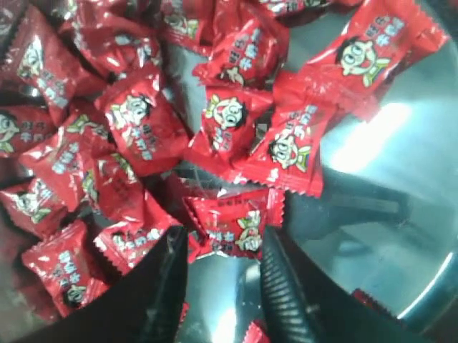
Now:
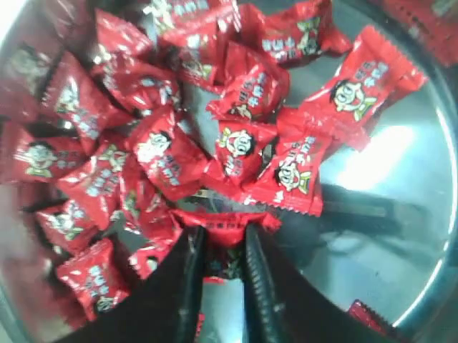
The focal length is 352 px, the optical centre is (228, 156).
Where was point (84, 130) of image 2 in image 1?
[50, 97]
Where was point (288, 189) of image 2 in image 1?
[283, 166]
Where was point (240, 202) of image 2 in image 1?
[229, 181]
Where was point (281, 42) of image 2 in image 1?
out of view
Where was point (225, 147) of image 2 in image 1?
[212, 118]
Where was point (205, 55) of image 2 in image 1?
[190, 6]
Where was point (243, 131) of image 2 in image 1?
[233, 98]
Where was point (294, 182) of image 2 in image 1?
[291, 158]
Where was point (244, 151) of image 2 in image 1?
[234, 123]
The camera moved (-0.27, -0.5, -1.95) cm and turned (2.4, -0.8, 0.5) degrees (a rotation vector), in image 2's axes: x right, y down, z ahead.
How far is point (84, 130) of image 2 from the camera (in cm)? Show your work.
Match in image 1: (50, 97)
Lens distortion: small
With the camera's turn undone = (50, 97) rotated by (-2.4, 0.8, -0.5) degrees = (57, 114)
Disparity in x = 57 − 84 = -27 px
Pixels from centre = 57 − 228 = -171 px
Depth = (focal length × move right − pixels from centre × move ahead) / disparity = (352 × (-0.27) − (-171) × (-1.95)) / (-27) = (-95.04 − 333.45) / (-27) = -428.49 / (-27) = 15.9 cm
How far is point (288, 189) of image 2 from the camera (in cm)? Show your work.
Match in image 1: (283, 166)
Lens distortion: small
With the camera's turn undone = (283, 166) rotated by (-2.4, 0.8, -0.5) degrees = (288, 180)
Disparity in y = 180 − 189 = -9 px, too small to triangulate
Depth by eye ≈ 14.9 cm
